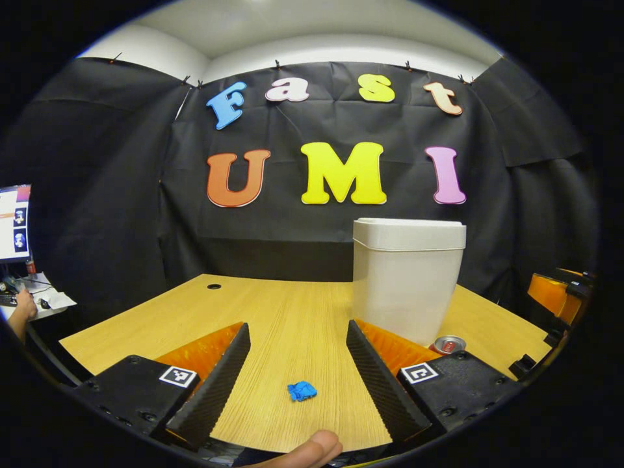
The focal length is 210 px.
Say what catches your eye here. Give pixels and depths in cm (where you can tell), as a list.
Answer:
- wooden table [249,312]: 49.1 cm
- small blue crumpled paper [301,390]: 22.4 cm
- monitor [6,221]
- pop can [450,344]
- white bin [409,285]: 30.4 cm

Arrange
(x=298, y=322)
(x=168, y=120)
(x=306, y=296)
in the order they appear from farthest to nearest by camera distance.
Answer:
(x=168, y=120) > (x=306, y=296) > (x=298, y=322)

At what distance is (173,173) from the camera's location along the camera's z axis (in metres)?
0.783

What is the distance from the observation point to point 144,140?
2.077 feet

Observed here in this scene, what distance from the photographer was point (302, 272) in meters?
0.810

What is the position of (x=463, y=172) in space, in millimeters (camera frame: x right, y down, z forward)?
(686, -314, 708)

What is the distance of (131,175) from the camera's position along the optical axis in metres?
0.609

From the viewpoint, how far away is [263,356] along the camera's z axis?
0.317m

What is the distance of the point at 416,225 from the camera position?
0.967 feet

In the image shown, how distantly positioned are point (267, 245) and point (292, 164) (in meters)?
0.386

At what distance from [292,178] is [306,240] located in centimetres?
28.7

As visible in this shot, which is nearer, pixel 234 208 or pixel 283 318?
pixel 283 318

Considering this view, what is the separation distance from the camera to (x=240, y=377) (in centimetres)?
24.9

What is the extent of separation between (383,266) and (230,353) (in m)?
0.266

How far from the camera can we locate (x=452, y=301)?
514 mm

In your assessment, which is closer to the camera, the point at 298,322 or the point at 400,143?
the point at 298,322

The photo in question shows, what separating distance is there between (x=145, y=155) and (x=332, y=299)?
1.048 meters

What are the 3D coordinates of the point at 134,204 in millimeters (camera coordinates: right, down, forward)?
(-762, -153, 642)
